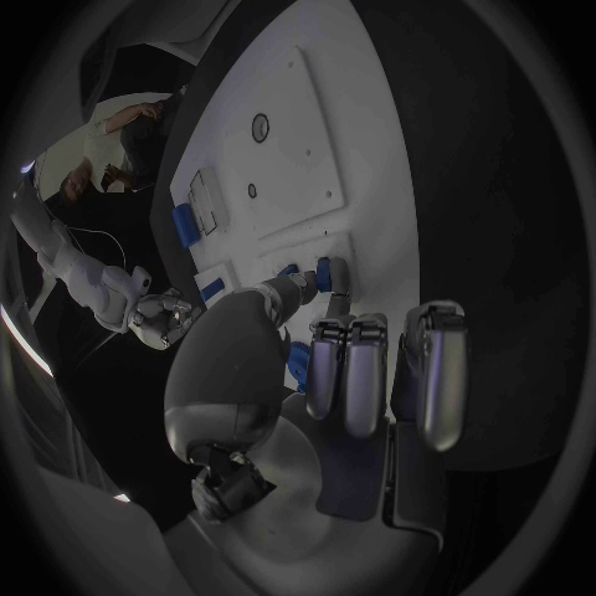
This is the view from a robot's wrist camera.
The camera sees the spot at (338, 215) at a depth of 12.8 cm.
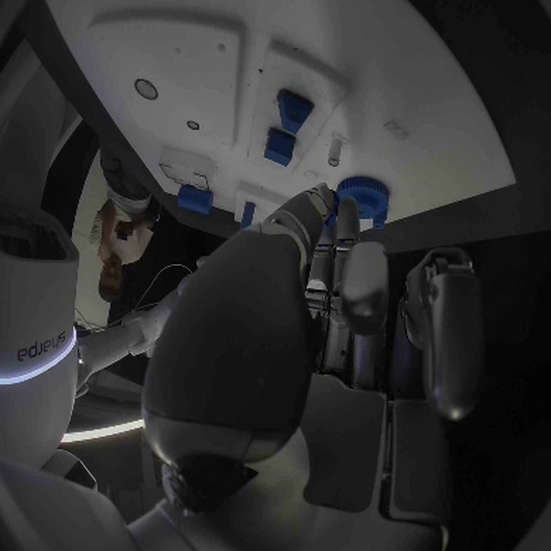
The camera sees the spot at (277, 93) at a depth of 10.3 cm.
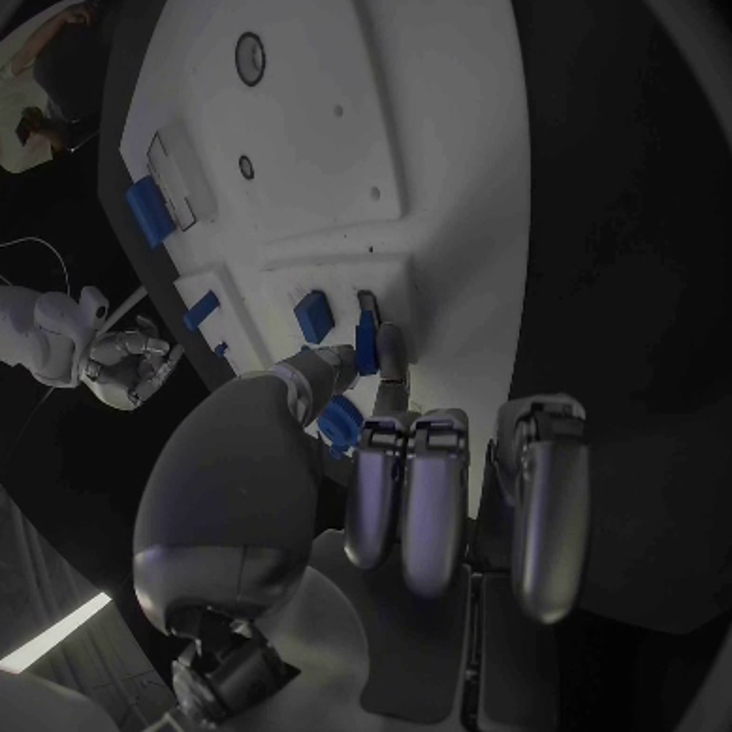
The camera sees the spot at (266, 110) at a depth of 9.4 cm.
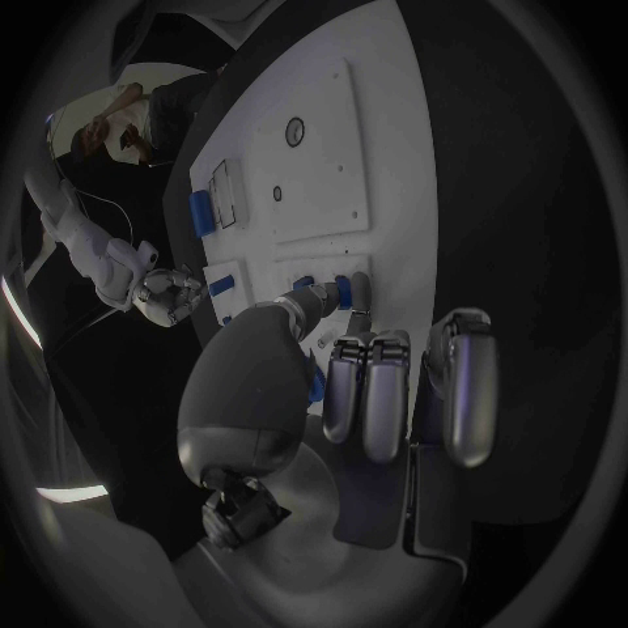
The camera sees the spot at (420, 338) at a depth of 13.5 cm.
